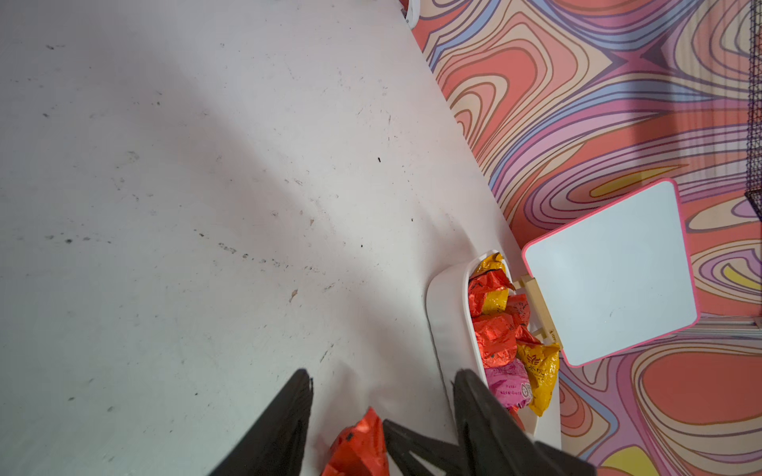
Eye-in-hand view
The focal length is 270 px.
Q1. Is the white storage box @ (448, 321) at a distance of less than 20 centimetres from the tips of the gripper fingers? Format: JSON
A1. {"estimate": false}

